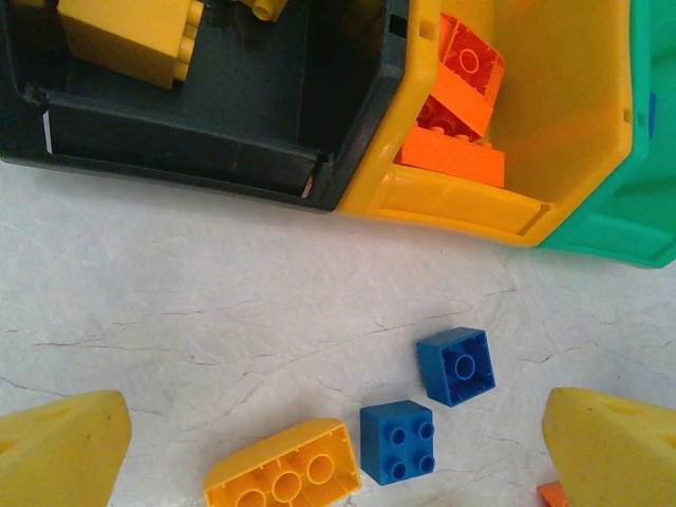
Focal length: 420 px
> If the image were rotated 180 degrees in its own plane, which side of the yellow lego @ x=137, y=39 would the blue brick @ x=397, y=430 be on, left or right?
left
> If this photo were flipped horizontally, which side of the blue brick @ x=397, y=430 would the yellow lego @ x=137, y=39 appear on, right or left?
right
